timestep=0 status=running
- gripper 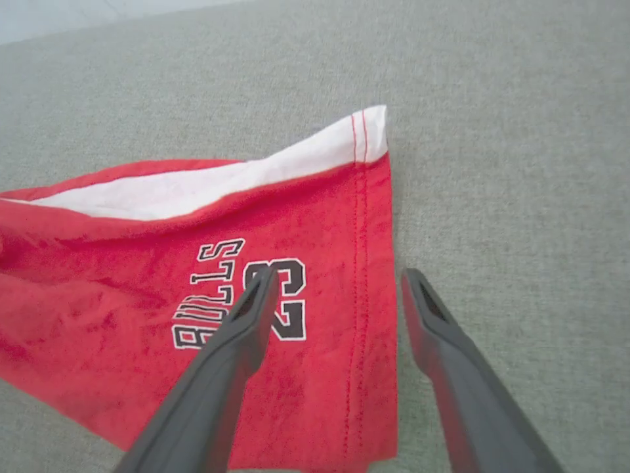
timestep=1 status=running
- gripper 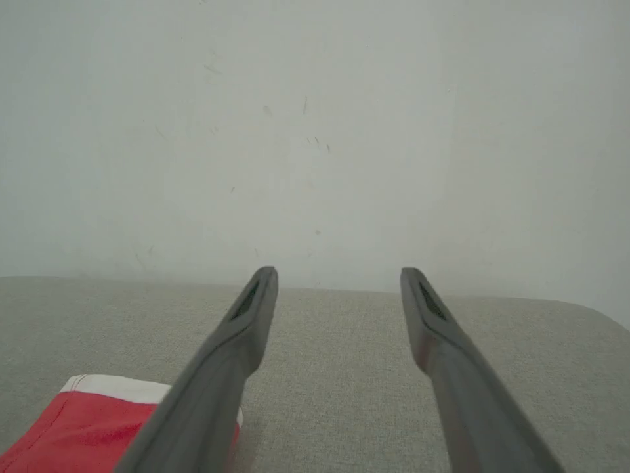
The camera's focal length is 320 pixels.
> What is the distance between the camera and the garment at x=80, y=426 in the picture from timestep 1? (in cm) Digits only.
24
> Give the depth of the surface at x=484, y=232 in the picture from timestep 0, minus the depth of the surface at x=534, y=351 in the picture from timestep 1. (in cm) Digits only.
-18
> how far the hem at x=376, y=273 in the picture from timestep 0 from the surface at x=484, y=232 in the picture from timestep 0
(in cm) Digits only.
6
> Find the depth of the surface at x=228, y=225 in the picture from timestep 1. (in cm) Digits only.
64
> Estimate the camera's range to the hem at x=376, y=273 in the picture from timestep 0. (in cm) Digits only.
15
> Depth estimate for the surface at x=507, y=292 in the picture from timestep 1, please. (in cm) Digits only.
55
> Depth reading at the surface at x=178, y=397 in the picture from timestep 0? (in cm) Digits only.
6
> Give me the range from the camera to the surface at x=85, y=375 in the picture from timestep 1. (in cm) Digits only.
30
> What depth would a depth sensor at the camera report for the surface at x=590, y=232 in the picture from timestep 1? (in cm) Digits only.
49
